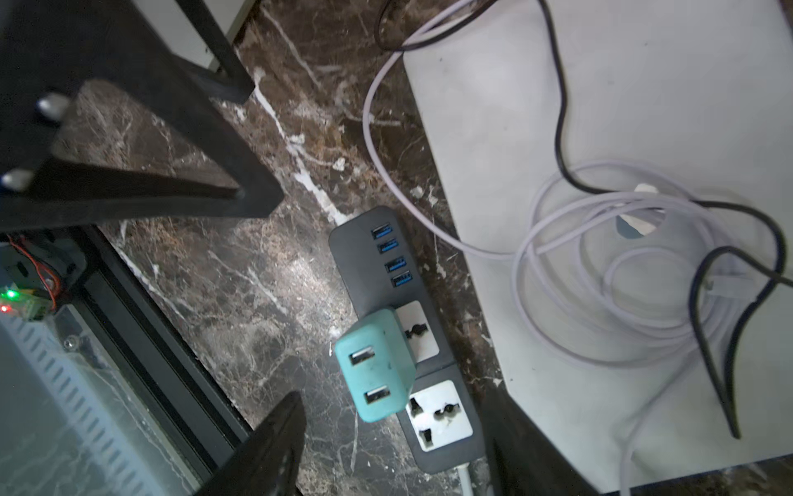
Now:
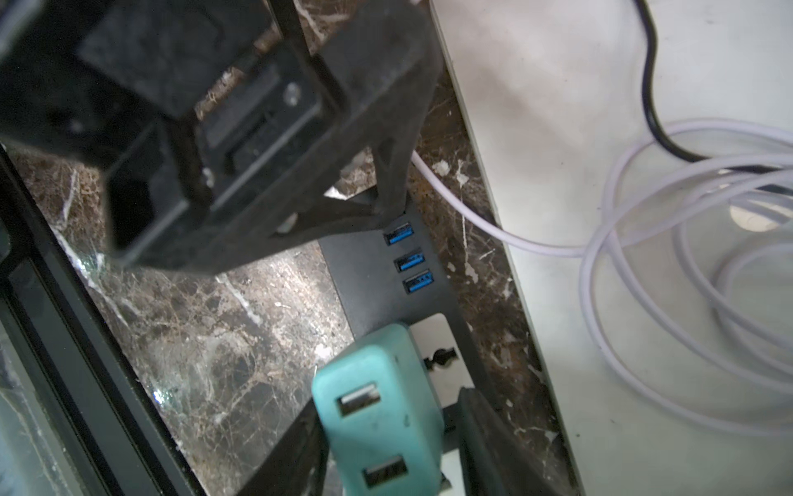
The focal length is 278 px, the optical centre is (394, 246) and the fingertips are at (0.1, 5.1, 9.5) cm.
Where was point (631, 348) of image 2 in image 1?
[547, 321]
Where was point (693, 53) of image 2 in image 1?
[595, 107]
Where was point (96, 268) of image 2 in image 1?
[153, 276]
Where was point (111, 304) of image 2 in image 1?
[169, 303]
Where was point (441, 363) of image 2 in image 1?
[417, 333]
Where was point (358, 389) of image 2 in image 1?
[361, 349]
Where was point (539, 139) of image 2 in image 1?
[486, 172]
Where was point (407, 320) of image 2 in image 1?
[394, 305]
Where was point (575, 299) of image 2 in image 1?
[509, 289]
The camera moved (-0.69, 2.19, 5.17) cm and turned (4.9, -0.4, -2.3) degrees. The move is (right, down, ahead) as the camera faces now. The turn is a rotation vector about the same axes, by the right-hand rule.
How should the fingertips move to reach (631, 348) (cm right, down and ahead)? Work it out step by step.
In image 1: (547, 321)
Lens distortion: small
With the camera's turn undone = (547, 321) rotated by (-4.9, 0.4, 2.3) degrees = (550, 354)
Parallax in x = 550 - 631 = -81 px
Pixels from centre = 550 - 394 = 156 px
Depth = (focal length × move right - pixels from centre × move ahead) / parallax = (278 × (-0.69) - 156 × 5.17) / (-81) = (-191.82 - 806.52) / (-81) = -998.34 / (-81) = 12.3 cm
Right of the camera ≈ 10.5 cm
Down from the camera ≈ 4.2 cm
Offset = (right, down, depth) - fingertips = (10.5, 4.2, 12.3) - (0.1, 5.1, 9.5) = (10.4, -0.9, 2.8) cm
Between the fingers? no
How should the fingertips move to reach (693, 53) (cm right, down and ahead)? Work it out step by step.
In image 1: (595, 107)
Lens distortion: small
With the camera's turn undone = (595, 107) rotated by (-4.9, 0.4, 2.3) degrees = (595, 143)
Parallax in x = 595 - 693 = -98 px
Pixels from centre = 595 - 394 = 201 px
Depth = (focal length × move right - pixels from centre × move ahead) / parallax = (278 × (-0.69) - 201 × 5.17) / (-98) = (-191.82 - 1039.17) / (-98) = -1230.99 / (-98) = 12.6 cm
Right of the camera ≈ 13.6 cm
Down from the camera ≈ -8.2 cm
Offset = (right, down, depth) - fingertips = (13.6, -8.2, 12.6) - (0.1, 5.1, 9.5) = (13.5, -13.3, 3.1) cm
Between the fingers? no
